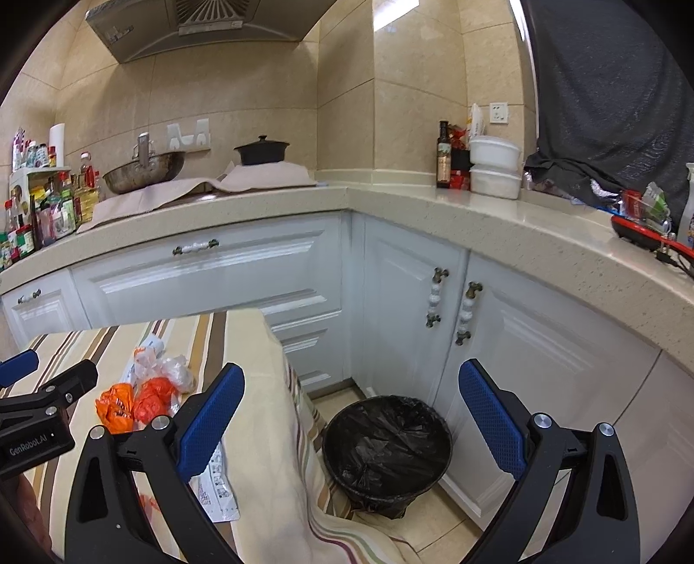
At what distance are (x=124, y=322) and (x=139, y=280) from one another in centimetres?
13.6

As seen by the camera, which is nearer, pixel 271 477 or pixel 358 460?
pixel 271 477

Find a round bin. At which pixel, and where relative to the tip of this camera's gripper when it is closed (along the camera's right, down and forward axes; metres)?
[386, 447], offset (0.083, 0.328, 0.412)

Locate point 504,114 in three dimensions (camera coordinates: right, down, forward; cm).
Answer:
(56.0, -64.4, 68.9)

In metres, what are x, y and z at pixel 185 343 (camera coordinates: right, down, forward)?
(-0.297, 0.093, 0.406)

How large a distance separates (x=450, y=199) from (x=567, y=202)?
496 mm

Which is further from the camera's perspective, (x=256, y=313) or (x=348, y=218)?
(x=348, y=218)

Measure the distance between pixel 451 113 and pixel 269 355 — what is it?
101.9 centimetres

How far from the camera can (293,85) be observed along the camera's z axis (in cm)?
92.9

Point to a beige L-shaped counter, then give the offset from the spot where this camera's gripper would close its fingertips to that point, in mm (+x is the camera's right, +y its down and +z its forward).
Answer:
[499,221], offset (195, -128, 174)

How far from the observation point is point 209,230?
0.554 m

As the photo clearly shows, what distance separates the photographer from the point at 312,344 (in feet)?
2.770

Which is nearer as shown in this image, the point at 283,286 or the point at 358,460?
the point at 358,460

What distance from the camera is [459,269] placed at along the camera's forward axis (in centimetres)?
42.1

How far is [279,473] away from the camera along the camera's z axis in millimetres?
217

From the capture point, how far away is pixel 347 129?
84.3 cm

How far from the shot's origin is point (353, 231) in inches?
28.86

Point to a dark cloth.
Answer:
(607,109)

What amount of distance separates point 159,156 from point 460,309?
0.875m

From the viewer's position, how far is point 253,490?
0.639ft
